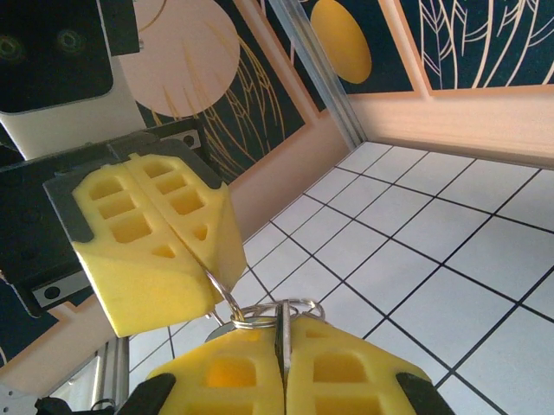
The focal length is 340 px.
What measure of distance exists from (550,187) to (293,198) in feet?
1.677

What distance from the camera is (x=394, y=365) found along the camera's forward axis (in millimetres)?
65

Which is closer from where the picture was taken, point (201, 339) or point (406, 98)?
point (201, 339)

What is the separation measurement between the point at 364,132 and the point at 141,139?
2.536 ft

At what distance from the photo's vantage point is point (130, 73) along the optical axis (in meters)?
0.658

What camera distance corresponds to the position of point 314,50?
753 mm

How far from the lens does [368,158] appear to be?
29.59 inches

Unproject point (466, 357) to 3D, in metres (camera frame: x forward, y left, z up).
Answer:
(0.341, -0.191, -0.148)

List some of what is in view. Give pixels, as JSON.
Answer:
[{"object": "small wire ring", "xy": [269, 311]}]

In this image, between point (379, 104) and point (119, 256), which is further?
point (379, 104)

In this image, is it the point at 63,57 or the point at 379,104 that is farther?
the point at 379,104

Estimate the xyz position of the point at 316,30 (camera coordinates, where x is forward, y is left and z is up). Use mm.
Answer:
(725, -85, 385)

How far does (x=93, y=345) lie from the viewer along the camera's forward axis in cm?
76.5

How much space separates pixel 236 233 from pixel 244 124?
0.680 meters

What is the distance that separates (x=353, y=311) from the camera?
46.2 cm

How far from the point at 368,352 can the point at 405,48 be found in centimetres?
60.4

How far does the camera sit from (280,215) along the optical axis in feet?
2.550

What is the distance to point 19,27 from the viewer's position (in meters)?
0.110
